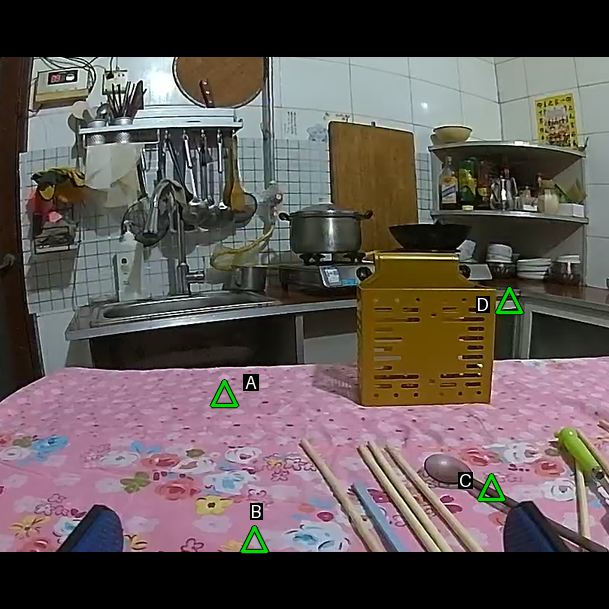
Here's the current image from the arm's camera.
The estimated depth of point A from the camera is 55.9 cm.
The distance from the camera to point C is 30.8 cm.
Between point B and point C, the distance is 18.0 cm.
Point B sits 26.0 cm from the camera.
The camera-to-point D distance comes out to 161.1 cm.
